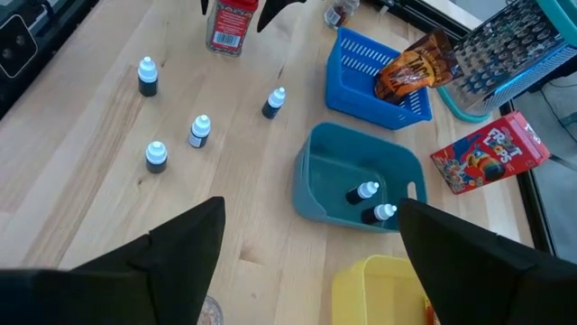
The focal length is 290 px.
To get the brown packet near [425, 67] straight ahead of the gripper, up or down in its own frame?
up
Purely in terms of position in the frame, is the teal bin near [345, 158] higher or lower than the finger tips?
higher
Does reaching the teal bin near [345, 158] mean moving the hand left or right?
right
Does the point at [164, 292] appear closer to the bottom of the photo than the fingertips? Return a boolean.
true
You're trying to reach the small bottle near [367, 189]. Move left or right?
right
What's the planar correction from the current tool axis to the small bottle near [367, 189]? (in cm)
8.1 centimeters right, 9.2 centimeters down
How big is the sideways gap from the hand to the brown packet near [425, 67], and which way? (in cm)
18.4 centimeters right
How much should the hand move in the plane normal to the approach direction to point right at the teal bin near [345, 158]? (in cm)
6.5 centimeters right, 7.4 centimeters down
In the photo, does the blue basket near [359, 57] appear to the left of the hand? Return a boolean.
false
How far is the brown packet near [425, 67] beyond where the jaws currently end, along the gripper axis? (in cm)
33.4 centimeters
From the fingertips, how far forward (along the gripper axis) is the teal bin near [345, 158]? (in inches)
10.2 inches
